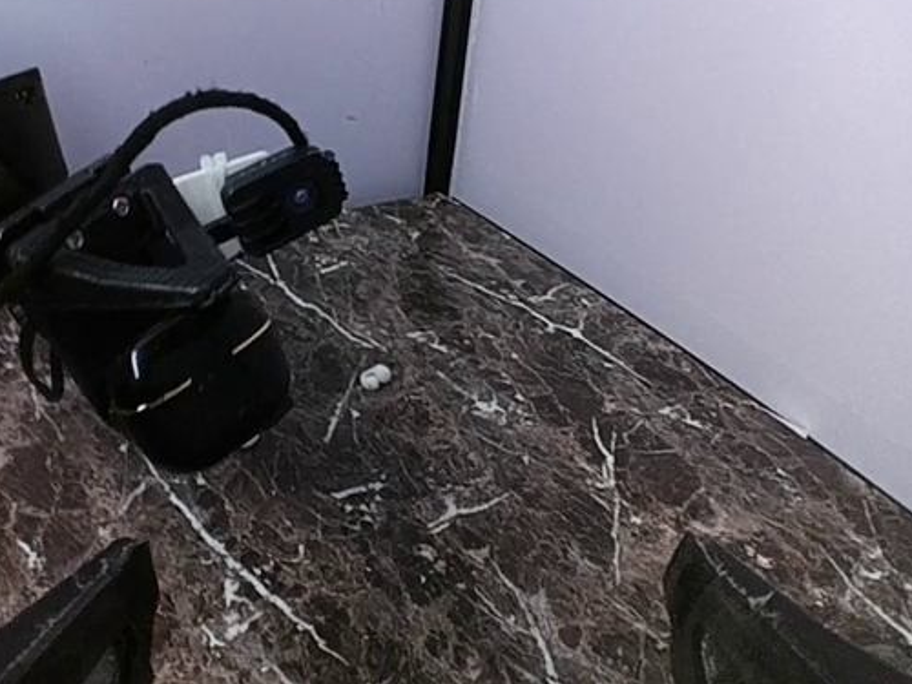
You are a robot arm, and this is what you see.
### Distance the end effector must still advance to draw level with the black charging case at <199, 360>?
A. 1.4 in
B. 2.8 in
B. 2.8 in

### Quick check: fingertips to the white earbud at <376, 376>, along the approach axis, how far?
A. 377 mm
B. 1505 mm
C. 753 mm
A. 377 mm

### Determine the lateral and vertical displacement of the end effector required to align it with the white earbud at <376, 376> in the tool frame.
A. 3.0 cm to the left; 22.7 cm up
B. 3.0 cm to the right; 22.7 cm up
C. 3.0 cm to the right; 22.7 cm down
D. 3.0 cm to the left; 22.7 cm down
D. 3.0 cm to the left; 22.7 cm down

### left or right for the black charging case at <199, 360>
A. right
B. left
B. left

